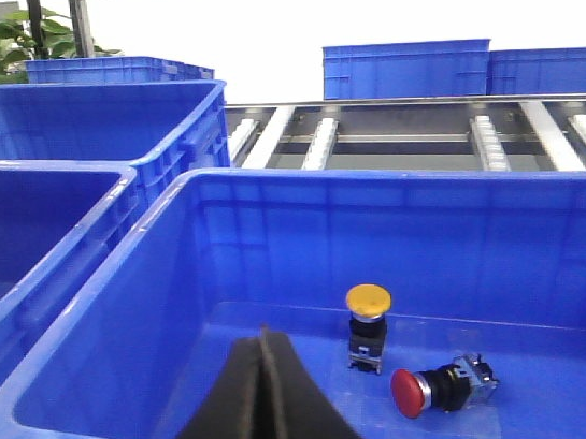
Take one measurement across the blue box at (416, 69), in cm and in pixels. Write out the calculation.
True size ≈ 42.0 cm
Edge pixels: (324, 72), (486, 67)
Apparent size = √((486 - 324)² + (72 - 67)²) = 162 px
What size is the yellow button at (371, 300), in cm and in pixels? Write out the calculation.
True size ≈ 3.7 cm
Edge pixels: (346, 300), (390, 300)
Apparent size = 390 - 346 = 44 px
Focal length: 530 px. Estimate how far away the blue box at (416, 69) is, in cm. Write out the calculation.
Distance = focal length × true size / apparent size = 530 × 42.0 / 162 = 137.4 cm
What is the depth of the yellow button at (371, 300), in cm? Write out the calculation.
Distance = focal length × true size / apparent size = 530 × 3.7 / 44 = 44.6 cm
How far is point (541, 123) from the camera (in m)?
0.944
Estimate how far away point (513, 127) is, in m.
1.054
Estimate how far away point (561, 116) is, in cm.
103.4
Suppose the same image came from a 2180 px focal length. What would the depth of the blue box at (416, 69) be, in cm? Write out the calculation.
Distance = focal length × true size / apparent size = 2180 × 42.0 / 162 = 565.2 cm
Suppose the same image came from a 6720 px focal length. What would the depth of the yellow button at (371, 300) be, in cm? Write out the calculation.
Distance = focal length × true size / apparent size = 6720 × 3.7 / 44 = 565.1 cm
